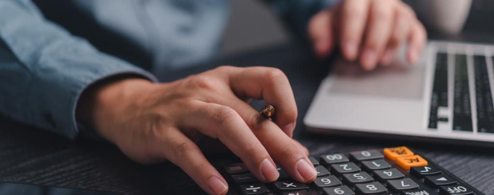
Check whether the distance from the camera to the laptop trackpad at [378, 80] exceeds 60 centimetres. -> No
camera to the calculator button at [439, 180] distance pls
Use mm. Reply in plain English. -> Seen from the camera, the calculator button at [439, 180] lies at a depth of 193 millimetres.
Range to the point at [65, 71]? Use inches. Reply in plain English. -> The point at [65, 71] sits 10.8 inches from the camera.
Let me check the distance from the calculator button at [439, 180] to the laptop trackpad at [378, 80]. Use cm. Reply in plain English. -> Measured point to point, the calculator button at [439, 180] and the laptop trackpad at [378, 80] are 17.4 centimetres apart.
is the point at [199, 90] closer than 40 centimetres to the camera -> Yes
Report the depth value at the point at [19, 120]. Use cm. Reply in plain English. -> The point at [19, 120] has a depth from the camera of 29.5 centimetres.
